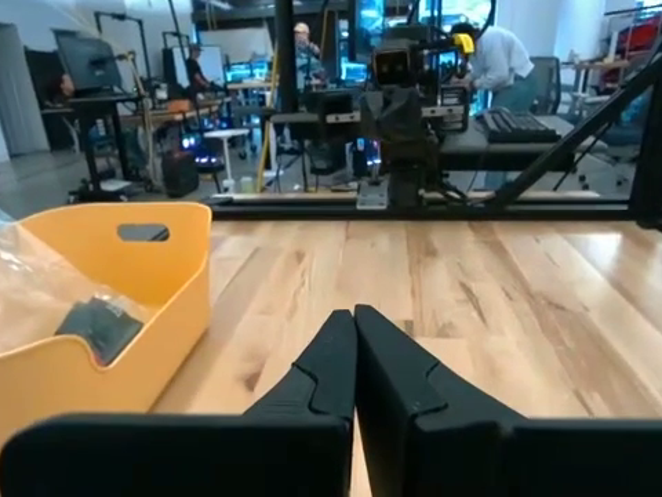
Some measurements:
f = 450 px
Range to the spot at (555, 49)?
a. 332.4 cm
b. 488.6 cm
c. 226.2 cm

b

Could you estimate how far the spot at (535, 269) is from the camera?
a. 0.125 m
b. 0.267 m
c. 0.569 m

c

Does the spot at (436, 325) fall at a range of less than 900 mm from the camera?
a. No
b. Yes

b

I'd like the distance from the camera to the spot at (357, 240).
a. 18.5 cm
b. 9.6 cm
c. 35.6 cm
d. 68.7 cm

d

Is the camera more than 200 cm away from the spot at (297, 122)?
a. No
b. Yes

a

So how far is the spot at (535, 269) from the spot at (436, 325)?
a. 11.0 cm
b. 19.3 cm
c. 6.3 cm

b

